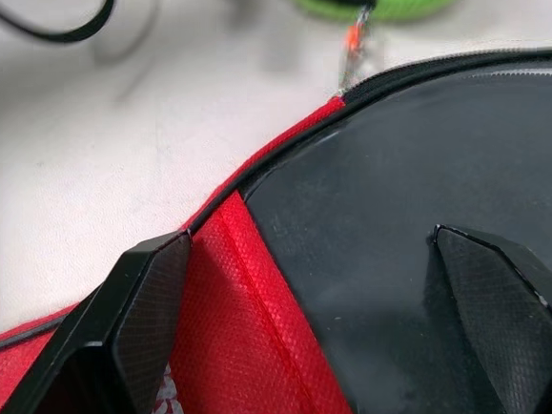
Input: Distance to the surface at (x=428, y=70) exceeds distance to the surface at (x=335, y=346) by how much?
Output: 1.4 in
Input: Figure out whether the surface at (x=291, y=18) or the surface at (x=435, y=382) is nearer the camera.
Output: The surface at (x=435, y=382)
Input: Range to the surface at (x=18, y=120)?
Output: 5.6 in
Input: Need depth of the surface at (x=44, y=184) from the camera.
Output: 5.0 in
